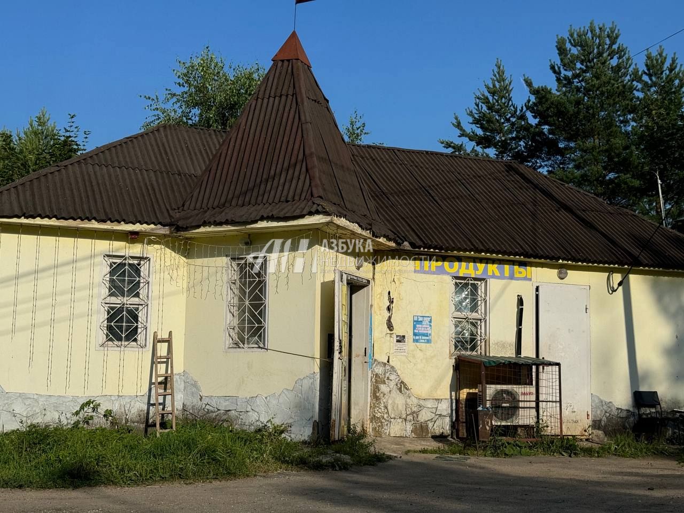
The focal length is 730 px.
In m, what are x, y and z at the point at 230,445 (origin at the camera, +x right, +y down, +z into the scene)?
(-1.30, 2.22, 8.53)

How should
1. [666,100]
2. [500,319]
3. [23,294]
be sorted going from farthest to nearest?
[666,100] → [500,319] → [23,294]

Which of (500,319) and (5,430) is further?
(500,319)

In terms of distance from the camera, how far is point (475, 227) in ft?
40.4

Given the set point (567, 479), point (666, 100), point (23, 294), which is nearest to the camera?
point (567, 479)

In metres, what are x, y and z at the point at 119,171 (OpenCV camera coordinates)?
(-3.50, -1.33, 11.48)

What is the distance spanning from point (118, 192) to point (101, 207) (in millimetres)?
565

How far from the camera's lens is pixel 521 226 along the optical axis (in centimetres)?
1285

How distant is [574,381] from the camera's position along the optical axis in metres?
12.2

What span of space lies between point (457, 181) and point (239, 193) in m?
5.19

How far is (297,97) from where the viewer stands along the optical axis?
11.4 metres

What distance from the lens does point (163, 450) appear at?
335 inches

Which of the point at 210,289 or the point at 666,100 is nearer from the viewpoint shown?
the point at 210,289

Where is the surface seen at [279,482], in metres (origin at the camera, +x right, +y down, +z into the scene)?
(-0.67, 2.44, 7.86)

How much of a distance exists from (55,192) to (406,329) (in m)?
5.63

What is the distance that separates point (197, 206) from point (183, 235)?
0.51 metres

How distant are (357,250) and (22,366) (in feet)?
16.2

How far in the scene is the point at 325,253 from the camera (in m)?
10.0

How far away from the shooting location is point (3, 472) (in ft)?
25.8

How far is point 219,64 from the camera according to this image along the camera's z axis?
93.0ft

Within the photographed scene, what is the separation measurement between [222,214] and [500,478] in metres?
5.10

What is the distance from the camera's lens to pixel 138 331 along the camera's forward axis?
35.0 feet

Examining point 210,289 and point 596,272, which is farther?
point 596,272
